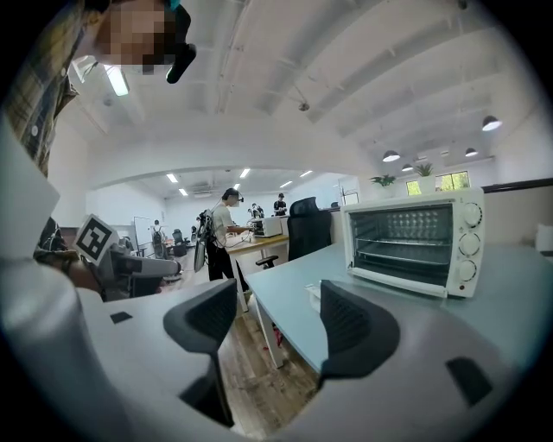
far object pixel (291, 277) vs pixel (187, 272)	pixel (187, 272)
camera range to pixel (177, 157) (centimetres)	199
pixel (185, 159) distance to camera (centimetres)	205
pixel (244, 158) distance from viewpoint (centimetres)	257
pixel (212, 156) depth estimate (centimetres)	228
